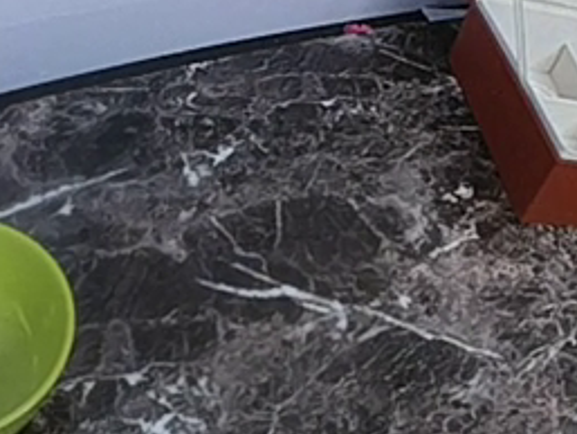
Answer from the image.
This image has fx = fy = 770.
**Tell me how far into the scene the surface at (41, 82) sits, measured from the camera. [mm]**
501 millimeters

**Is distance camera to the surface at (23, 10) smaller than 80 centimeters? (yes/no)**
Yes

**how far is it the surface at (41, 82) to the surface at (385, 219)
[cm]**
24.7 centimeters

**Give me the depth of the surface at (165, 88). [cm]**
50.1 centimeters

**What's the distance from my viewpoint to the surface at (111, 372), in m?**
0.354 meters

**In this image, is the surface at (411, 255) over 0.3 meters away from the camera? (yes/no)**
Yes

